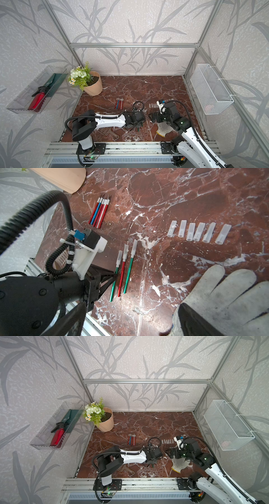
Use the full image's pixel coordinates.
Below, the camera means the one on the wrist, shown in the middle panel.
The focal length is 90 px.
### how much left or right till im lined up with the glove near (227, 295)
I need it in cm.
right 17.3 cm

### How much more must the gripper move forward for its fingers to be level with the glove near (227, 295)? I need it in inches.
2.3 in

